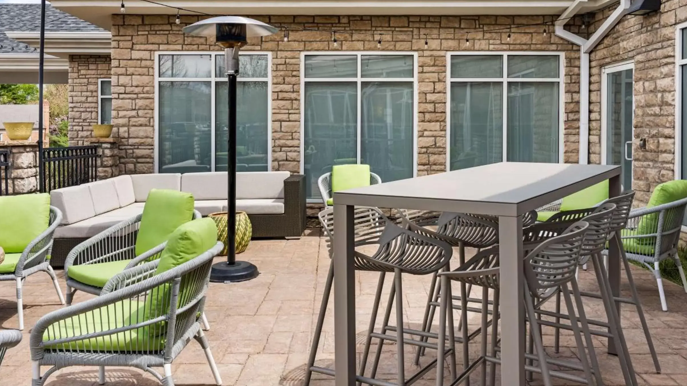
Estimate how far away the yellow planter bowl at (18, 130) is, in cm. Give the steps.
Endpoints: (3, 124), (33, 124)
Physical size ≈ 31.0 cm
Apparent size = 33 - 3 = 30 px
Focal length ≈ 610 px
Distance = focal length · physical size / apparent size = 610 · 31.0 / 30 = 630.3 cm
